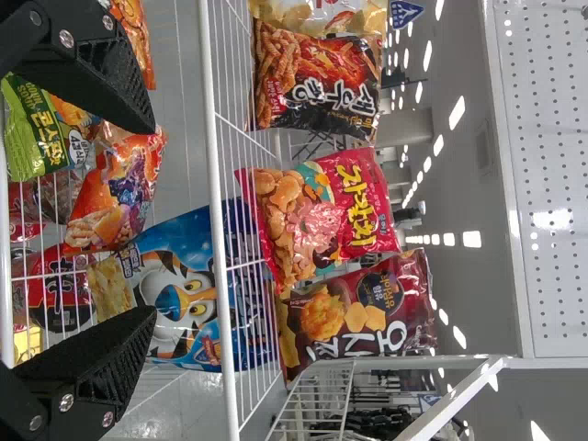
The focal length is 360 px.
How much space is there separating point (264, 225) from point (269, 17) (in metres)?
0.312

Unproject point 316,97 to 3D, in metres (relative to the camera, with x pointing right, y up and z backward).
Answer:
(0.027, 0.174, -0.521)

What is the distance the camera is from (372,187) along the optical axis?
556 millimetres

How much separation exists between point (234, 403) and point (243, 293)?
18.4 cm

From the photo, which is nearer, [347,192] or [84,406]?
[84,406]

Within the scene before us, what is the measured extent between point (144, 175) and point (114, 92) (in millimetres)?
470

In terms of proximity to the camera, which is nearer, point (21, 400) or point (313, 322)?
point (21, 400)

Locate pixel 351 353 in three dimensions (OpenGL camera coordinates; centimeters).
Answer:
(7.6, -19.3, -51.5)

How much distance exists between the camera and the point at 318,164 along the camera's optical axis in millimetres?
530

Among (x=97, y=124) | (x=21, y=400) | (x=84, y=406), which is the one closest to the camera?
(x=21, y=400)

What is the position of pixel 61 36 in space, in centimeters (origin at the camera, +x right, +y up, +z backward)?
(-6.5, 5.0, -9.8)

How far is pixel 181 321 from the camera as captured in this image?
1.754 ft

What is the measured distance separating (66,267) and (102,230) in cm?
7.6

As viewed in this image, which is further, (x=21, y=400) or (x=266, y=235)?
(x=266, y=235)

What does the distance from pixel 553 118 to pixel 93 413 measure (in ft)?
2.072

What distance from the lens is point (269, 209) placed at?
19.06 inches

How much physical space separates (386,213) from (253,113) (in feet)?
0.822

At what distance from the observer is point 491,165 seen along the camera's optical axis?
4.608 m

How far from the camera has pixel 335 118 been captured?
549 mm

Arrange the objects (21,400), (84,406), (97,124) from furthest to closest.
1. (97,124)
2. (84,406)
3. (21,400)

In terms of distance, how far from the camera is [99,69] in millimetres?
112

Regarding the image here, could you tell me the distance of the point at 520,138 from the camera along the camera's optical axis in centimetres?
52.9

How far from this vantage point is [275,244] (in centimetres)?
48.6
